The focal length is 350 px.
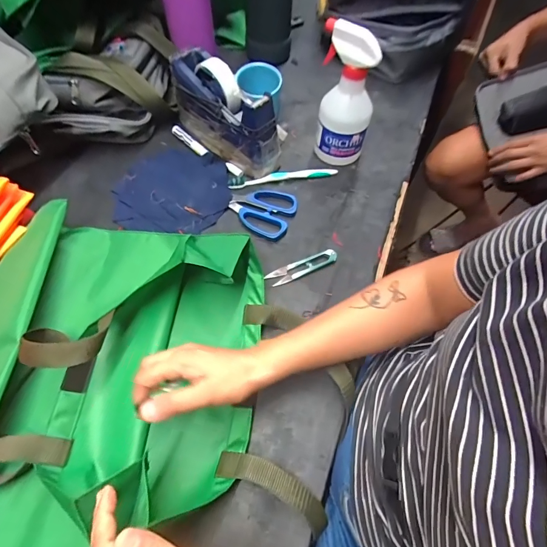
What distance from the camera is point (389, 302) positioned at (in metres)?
0.35

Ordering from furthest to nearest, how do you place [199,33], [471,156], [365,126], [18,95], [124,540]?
1. [471,156]
2. [199,33]
3. [365,126]
4. [18,95]
5. [124,540]

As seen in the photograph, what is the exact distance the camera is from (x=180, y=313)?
46.0 cm

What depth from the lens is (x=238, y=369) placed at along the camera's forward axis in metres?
0.33

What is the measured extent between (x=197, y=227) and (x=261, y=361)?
25.2 centimetres

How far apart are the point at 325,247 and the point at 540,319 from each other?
12.08 inches

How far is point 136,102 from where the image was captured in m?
0.56

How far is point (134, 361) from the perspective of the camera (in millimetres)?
422

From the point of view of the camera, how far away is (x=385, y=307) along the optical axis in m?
0.36

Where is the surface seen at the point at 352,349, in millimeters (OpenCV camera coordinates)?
(81, 79, 358)

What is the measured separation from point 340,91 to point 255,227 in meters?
0.23

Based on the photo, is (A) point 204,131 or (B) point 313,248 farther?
(A) point 204,131

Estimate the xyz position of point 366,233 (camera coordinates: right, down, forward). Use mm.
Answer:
(137, -59, 511)

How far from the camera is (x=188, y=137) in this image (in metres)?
0.59

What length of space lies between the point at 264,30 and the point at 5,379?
0.94 metres

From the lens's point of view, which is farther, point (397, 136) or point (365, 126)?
point (397, 136)

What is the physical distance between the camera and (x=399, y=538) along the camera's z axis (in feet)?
1.02

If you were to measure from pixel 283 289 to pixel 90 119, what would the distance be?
1.312 feet

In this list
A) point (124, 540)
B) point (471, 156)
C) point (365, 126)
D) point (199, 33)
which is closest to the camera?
point (124, 540)

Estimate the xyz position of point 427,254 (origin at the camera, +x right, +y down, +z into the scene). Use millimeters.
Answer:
(564, -70, 1270)

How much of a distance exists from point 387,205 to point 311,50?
484mm

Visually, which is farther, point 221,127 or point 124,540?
point 221,127

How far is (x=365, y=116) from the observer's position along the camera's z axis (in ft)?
1.68
